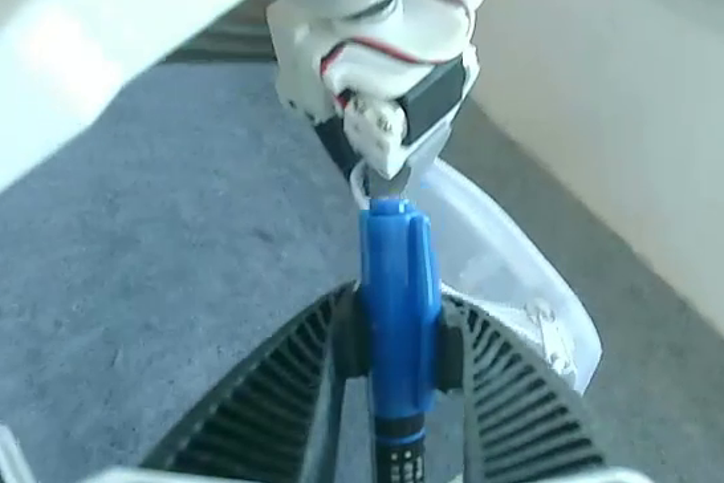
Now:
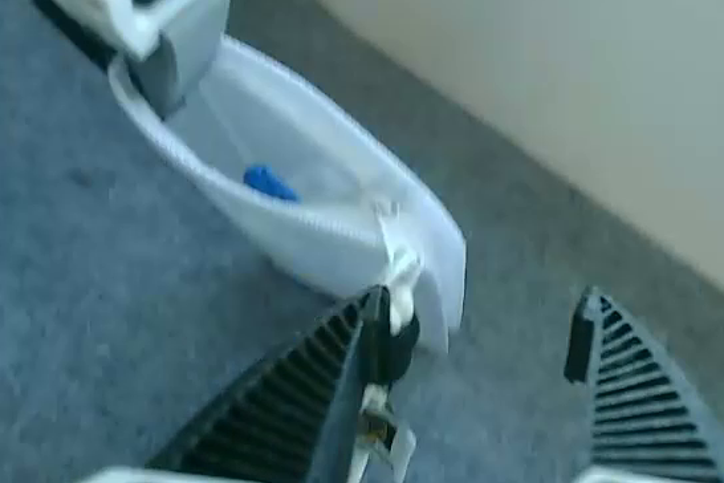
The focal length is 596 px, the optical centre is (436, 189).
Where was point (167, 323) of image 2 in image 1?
hidden
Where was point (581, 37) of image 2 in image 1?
[704, 163]
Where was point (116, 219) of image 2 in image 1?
[287, 273]
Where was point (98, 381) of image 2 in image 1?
hidden
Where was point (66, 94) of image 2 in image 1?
[257, 162]
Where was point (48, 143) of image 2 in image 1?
[241, 202]
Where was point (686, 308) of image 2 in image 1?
out of view
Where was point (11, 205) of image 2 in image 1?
[211, 249]
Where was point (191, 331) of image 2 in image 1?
hidden
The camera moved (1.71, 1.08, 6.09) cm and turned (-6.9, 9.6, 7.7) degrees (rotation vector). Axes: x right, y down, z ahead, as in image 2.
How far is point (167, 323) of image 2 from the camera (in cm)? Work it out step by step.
In image 1: hidden, so can't triangulate
Estimated depth ≈ 32.2 cm
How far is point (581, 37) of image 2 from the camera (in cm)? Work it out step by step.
In image 1: (704, 163)
Lens distortion: small
Without the rotation = (704, 163) rotated by (6.9, -9.6, -7.7) degrees = (584, 66)
Shift in y = 66 - 37 = 29 px
Pixels from centre = 66 - 189 = -123 px
Depth = (focal length * move down - pixels from centre * move ahead) / shift = (596 * 1.08 - (-123) * 6.09) / 29 = (643.68 - (-749.07)) / 29 = 1392.75 / 29 = 48.0 cm
